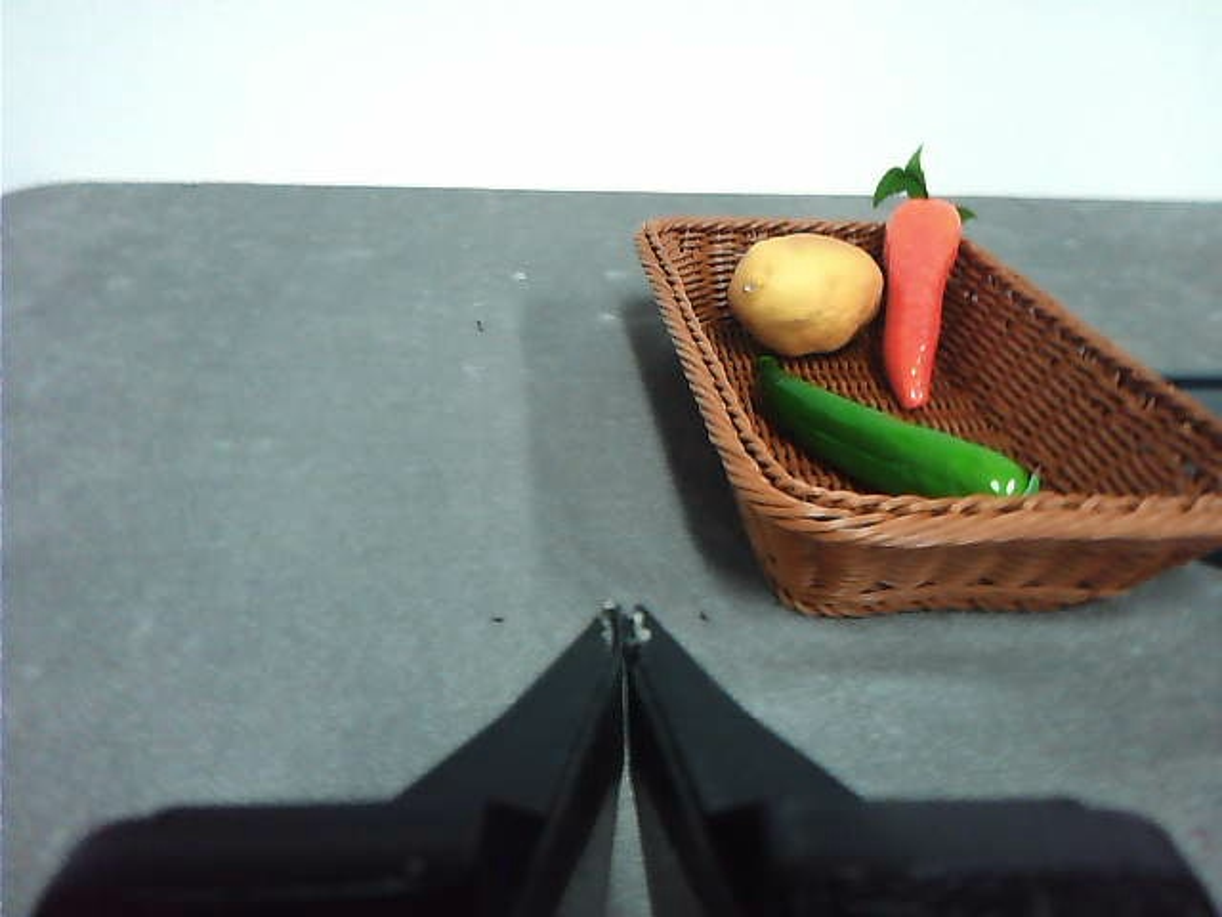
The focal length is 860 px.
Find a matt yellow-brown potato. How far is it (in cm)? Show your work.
Pixel: (806, 291)
Opposite edges: (726, 295), (883, 295)
Size in pixels = 883 - 726 = 157 px
Physical size: about 8.2 cm
Distance = focal length * physical size / size in pixels = 860 * 8.2 / 157 = 44.9 cm
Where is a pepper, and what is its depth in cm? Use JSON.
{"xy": [883, 440], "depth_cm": 35.2}
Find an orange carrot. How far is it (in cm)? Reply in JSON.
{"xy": [917, 295], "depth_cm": 45.2}
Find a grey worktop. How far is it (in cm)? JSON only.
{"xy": [308, 461], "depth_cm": 37.7}
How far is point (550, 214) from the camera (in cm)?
68.8
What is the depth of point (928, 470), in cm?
33.5
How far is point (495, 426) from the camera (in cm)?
41.2
